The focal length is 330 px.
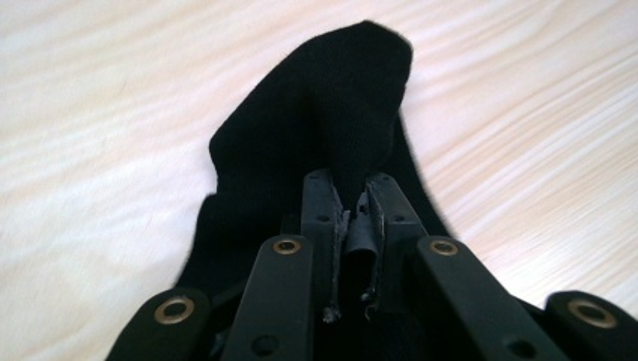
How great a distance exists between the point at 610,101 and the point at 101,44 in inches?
9.84

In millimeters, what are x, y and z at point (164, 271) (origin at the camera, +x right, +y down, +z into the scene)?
(-57, 33, 120)

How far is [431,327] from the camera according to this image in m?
0.063

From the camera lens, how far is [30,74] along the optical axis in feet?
0.471

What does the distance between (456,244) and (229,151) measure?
3.15 inches

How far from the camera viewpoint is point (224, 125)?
122mm

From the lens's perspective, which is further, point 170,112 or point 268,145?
point 170,112

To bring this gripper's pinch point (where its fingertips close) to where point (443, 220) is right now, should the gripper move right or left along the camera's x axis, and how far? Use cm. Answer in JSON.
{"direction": "right", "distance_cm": 4.1}

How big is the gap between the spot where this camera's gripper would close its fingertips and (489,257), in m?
0.066

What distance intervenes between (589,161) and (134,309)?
0.201 metres

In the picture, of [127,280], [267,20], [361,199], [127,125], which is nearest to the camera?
[361,199]

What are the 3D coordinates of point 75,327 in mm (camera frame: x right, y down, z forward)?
(-83, 50, 111)

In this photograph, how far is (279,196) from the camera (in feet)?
0.351

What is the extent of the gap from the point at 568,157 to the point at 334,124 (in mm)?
121

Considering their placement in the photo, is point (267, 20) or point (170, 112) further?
point (267, 20)

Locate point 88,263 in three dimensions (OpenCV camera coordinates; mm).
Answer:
(-84, 30, 118)

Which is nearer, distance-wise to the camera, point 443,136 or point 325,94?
point 325,94

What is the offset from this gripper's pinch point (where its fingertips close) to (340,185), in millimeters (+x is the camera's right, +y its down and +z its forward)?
(-3, -6, -17)

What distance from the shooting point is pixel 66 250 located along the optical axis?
0.392 ft

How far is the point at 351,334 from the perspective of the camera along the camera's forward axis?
8.7 centimetres

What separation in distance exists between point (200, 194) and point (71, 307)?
5.8cm

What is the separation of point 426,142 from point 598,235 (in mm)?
81

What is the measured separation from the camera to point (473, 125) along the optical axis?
0.152m

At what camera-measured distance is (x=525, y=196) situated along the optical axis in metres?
0.141

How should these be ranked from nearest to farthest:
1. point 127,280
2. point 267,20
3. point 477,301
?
point 477,301
point 127,280
point 267,20

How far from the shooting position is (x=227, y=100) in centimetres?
14.7

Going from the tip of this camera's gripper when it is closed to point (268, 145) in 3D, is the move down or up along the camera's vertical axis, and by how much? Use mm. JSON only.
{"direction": "up", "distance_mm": 20}
